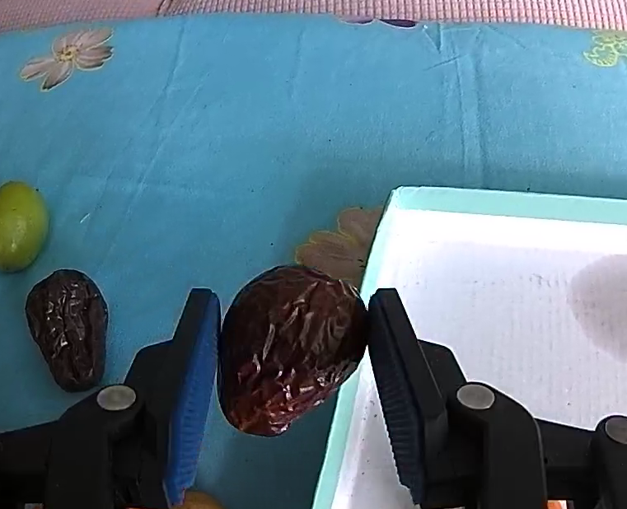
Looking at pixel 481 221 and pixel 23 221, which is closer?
pixel 481 221

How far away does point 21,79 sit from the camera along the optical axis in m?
0.343

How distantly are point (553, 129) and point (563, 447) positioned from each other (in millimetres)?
227

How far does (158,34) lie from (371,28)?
0.165 m

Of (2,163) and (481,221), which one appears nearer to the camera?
(481,221)

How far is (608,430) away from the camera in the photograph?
0.226ft

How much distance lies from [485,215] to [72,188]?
8.85 inches

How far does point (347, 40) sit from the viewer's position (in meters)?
0.319

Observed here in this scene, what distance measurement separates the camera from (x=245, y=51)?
324 millimetres

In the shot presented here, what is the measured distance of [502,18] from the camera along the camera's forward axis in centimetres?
34.9

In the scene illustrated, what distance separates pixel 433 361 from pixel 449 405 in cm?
1.3

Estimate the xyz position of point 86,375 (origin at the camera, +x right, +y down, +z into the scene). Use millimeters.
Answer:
(-91, 52, 189)

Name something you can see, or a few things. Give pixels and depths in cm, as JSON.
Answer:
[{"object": "white tray", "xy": [456, 201], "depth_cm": 20.1}, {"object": "dark wrinkled date", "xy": [292, 349], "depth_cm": 11.1}]

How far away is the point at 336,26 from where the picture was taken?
0.331 m

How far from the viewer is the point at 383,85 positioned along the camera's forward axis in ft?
0.954

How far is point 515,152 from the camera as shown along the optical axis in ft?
0.816

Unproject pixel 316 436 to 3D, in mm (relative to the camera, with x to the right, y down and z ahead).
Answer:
(2, 69, 183)

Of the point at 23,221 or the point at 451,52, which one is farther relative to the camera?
the point at 451,52
